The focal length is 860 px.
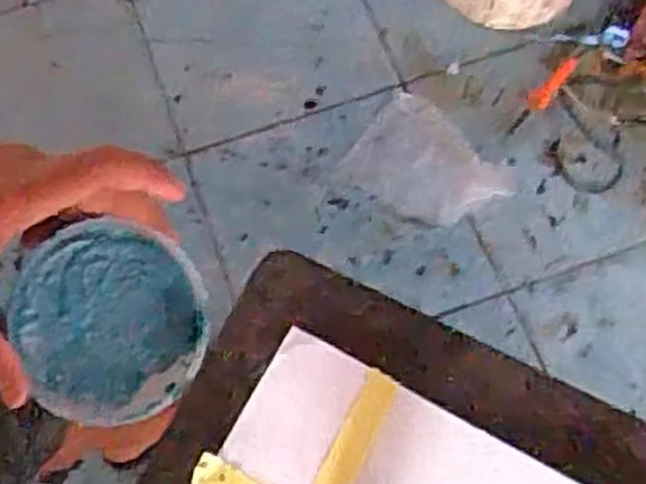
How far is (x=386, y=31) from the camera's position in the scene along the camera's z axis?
4.825ft

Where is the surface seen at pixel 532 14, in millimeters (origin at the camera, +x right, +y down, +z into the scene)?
(349, -383, 1429)

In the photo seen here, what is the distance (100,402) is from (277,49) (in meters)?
1.18

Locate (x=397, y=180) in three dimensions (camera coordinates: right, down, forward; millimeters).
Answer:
(117, -98, 1360)

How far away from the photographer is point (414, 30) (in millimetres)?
1468

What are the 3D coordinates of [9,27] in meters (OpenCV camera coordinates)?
(-0.583, -0.399, 1.527)

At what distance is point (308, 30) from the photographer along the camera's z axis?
4.874 ft

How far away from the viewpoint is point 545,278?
1342 millimetres

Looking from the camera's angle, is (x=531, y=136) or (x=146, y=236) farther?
(x=531, y=136)

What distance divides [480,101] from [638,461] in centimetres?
97.7

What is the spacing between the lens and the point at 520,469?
531 mm

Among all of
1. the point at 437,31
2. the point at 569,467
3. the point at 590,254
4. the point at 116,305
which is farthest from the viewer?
the point at 437,31

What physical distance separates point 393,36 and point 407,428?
104.7cm

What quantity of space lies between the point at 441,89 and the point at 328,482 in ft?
3.37

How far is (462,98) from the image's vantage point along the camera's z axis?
1443mm

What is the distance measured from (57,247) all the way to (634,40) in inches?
49.20

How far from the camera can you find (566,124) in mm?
1402

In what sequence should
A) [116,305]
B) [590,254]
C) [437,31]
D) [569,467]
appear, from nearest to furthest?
1. [116,305]
2. [569,467]
3. [590,254]
4. [437,31]

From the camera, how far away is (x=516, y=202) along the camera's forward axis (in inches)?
51.31

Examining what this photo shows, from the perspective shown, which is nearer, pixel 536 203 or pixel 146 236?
pixel 146 236

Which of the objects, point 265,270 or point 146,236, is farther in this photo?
point 265,270

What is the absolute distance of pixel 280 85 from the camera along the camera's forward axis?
147.7 cm

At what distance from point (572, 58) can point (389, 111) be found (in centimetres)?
30.9
